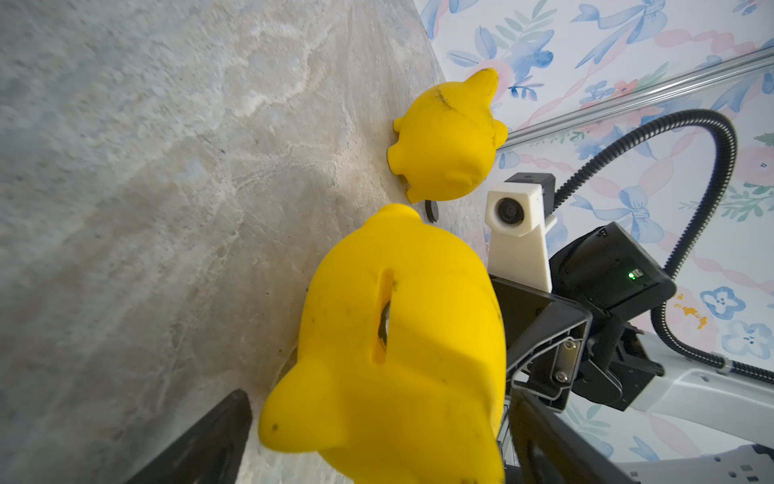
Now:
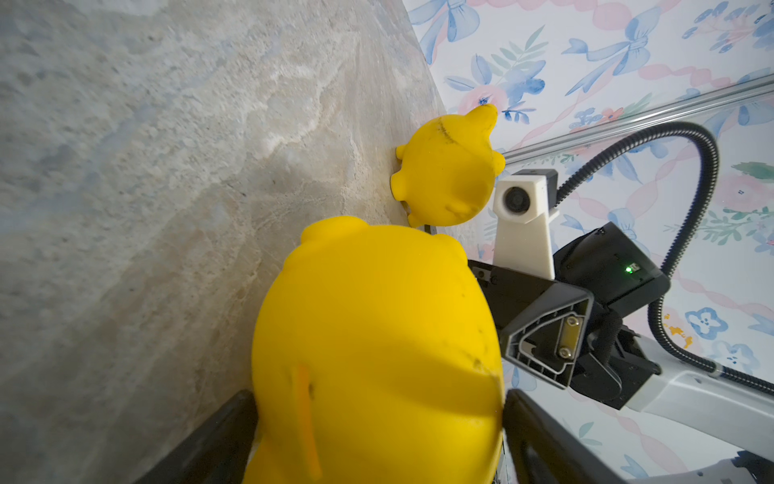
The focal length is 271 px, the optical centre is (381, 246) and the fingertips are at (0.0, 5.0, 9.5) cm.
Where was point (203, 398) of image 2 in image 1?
[181, 353]
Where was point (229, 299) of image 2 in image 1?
[208, 256]
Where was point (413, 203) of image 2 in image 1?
[411, 178]
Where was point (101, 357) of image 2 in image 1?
[65, 302]
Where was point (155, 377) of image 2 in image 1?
[126, 327]
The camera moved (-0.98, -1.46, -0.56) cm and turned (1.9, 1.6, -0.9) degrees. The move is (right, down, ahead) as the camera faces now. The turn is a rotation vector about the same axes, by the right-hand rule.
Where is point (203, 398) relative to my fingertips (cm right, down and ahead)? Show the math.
Match in image 1: (181, 353)
Lens distortion: small
With the camera's turn undone = (181, 353) rotated by (-1.9, -1.6, 0.9) degrees = (164, 363)
Parallax in x = 164 - 203 = -39 px
Pixels from centre = 164 - 381 = -217 px
Depth = (focal length × move right - pixels from centre × move ahead) / parallax = (271 × (-0.98) - (-217) × (-0.56)) / (-39) = (-265.58 - 121.52) / (-39) = -387.1 / (-39) = 9.9 cm
Right of the camera ≈ -6.5 cm
Down from the camera ≈ 5.2 cm
From the fingertips = (right, down, depth) - fingertips = (-6.5, 5.2, 9.9) - (0.0, 5.0, 9.5) = (-6.5, 0.2, 0.4) cm
Between the fingers? no
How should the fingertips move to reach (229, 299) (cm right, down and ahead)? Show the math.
Match in image 1: (208, 256)
Lens distortion: small, but non-square pixels can throw off triangulation
Depth by eye ≈ 11.5 cm
Right of the camera ≈ -6.4 cm
Down from the camera ≈ 2.1 cm
From the fingertips = (right, down, depth) - fingertips = (-6.4, 2.1, 11.5) - (0.0, 5.0, 9.5) = (-6.4, -2.9, 2.0) cm
Between the fingers? no
